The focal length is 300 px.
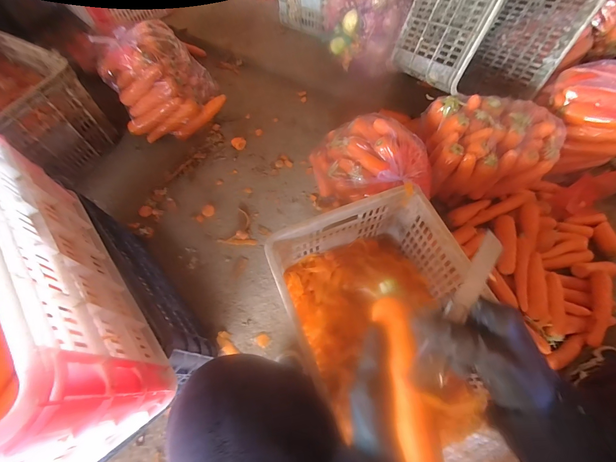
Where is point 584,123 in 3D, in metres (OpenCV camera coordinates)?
(0.746, -0.290, 0.807)

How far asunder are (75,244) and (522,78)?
128.9cm

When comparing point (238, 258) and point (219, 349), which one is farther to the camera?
point (238, 258)

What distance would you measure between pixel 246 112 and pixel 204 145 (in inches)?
9.43

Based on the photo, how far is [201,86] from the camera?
1107 mm

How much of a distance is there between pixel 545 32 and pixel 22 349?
1.373 m

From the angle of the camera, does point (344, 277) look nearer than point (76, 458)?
No

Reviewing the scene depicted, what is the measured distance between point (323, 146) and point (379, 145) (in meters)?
0.187

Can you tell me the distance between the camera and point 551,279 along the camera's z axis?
81.2 cm

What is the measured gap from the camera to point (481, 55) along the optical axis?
1088 millimetres

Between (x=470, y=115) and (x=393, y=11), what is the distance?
1.521ft

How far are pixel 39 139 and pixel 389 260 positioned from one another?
3.642ft

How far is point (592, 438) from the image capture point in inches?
9.61

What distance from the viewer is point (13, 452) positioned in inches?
9.51

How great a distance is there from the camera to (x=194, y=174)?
1.052m

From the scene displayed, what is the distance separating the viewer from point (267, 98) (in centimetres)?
126.6

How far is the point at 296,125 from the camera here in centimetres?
114.2

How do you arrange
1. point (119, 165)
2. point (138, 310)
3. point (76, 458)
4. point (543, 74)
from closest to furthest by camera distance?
point (76, 458) < point (138, 310) < point (543, 74) < point (119, 165)

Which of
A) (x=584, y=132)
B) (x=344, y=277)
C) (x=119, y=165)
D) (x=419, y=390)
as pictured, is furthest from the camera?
(x=119, y=165)

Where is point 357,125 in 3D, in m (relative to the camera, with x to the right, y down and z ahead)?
(0.121, -0.257, 0.730)

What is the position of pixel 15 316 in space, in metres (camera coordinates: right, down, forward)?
(-0.245, 0.072, 0.250)

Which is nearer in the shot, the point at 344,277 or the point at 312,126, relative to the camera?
the point at 344,277

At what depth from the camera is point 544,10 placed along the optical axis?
3.065ft
